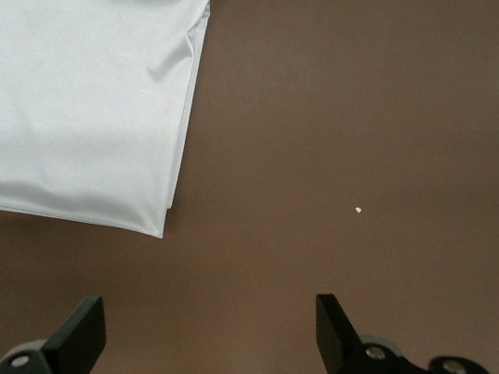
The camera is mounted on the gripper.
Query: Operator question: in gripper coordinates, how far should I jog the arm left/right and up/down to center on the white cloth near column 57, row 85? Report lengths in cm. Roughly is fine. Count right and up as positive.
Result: (-22, 13)
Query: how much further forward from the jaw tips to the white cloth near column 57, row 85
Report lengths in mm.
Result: 331
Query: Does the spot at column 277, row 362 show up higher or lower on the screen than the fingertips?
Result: lower
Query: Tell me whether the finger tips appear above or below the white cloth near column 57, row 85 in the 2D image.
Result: below
